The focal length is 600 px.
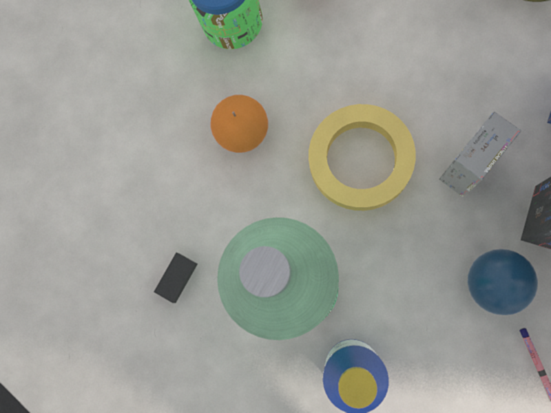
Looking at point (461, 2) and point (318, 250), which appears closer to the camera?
point (318, 250)

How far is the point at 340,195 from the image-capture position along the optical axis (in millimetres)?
646

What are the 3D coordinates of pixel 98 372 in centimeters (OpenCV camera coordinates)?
(-19.7, 18.5, 66.6)

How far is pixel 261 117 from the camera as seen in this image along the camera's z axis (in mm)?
646

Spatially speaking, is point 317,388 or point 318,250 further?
point 317,388

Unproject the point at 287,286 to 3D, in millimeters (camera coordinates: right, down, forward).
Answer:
(7, 49, 367)

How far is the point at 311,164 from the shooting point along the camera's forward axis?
0.66 meters

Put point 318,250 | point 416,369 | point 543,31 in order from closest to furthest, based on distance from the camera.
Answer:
point 318,250 < point 416,369 < point 543,31

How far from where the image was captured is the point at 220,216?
0.68 metres

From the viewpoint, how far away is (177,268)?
2.172 feet

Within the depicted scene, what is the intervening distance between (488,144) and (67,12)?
1.725 feet

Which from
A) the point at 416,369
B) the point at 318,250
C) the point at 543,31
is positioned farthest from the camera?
the point at 543,31

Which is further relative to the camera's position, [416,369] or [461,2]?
[461,2]

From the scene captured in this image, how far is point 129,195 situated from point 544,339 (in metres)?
0.48

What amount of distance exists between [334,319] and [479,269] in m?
0.16

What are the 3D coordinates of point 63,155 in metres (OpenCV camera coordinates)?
(-0.252, -0.060, 0.712)

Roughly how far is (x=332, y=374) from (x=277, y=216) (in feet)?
0.71

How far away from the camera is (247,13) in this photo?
0.65 m

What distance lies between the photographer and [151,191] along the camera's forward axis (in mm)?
694

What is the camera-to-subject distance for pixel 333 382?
50.0 centimetres

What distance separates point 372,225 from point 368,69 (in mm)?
181

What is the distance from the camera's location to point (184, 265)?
66.2cm

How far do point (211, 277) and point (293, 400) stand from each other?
0.16 m
